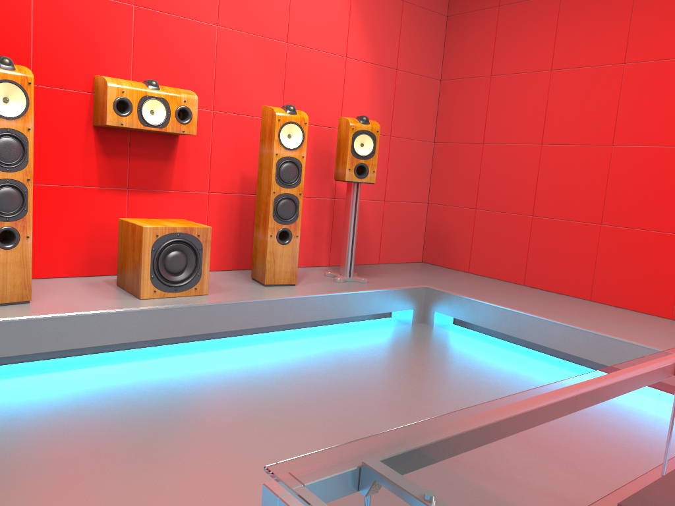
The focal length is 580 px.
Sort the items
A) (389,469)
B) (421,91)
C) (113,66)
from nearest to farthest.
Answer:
(389,469)
(113,66)
(421,91)

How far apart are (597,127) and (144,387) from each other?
311 cm

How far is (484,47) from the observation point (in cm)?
441

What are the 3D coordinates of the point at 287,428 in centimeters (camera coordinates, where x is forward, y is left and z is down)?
(213, 18, 64)

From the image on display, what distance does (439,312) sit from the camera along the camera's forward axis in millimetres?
3762

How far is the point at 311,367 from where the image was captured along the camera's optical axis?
9.23 ft

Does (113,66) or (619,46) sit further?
(619,46)

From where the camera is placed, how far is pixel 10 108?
2443 millimetres

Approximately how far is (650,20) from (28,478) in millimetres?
3867

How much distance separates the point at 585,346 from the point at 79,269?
108 inches

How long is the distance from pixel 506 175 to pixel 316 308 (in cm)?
189

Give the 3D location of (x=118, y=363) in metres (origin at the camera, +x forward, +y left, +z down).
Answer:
(2.66, 0.99, 0.50)

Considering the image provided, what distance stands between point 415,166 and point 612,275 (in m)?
1.73

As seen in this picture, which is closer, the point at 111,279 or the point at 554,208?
the point at 111,279

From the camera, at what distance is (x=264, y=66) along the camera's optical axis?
3.74m

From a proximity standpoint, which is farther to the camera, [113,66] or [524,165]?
[524,165]

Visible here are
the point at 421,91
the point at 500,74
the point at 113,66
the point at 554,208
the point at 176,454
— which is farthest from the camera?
the point at 421,91

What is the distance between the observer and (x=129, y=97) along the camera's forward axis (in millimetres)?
3026

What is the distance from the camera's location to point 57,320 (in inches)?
96.2

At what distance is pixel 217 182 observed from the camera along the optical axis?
366cm

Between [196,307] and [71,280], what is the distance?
81 centimetres

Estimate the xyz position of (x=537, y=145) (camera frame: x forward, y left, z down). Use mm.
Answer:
(4081, -1397, -752)

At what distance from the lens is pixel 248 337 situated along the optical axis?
324 centimetres
